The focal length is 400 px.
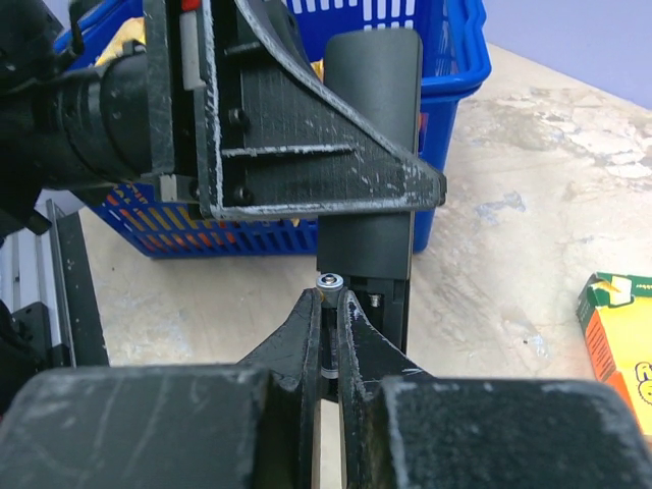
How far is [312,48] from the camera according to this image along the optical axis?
1.607ft

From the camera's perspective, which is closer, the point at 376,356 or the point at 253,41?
the point at 376,356

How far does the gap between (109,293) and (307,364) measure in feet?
1.461

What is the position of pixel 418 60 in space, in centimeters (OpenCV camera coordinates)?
(3.1, -7.0, 14.7)

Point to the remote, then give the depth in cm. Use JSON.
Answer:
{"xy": [373, 91], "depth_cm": 14.9}

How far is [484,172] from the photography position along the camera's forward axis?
47.9 cm

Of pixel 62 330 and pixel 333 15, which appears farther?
pixel 333 15

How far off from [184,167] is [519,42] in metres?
0.664

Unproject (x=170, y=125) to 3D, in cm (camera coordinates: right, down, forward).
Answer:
(-5.9, -4.5, 14.5)

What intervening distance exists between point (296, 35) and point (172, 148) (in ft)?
0.293

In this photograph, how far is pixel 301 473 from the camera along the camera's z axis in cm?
6.9

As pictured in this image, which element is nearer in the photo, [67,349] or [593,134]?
[67,349]

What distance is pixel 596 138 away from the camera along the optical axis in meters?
0.488

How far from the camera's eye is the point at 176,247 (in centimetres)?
44.1

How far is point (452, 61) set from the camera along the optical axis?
0.294 metres

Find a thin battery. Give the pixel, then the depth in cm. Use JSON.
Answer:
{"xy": [328, 283], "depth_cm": 14.1}

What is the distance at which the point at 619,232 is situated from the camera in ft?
1.303

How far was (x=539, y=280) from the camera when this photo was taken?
0.378 meters

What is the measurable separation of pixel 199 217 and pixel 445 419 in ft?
0.475
